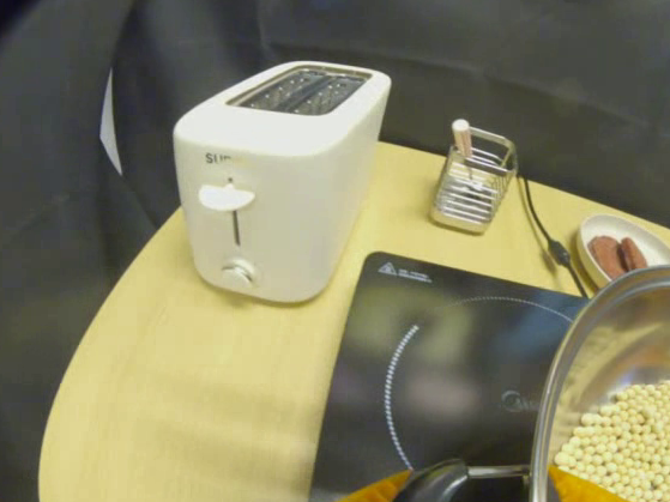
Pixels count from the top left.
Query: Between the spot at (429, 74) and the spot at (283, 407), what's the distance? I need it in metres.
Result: 0.431 metres
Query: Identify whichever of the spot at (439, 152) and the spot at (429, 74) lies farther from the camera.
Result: The spot at (439, 152)
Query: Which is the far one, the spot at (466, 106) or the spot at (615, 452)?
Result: The spot at (466, 106)
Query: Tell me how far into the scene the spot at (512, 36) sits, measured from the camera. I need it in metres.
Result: 0.359 metres
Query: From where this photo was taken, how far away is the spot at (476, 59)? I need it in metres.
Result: 0.393 metres
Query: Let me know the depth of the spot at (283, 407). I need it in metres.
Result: 0.234 metres
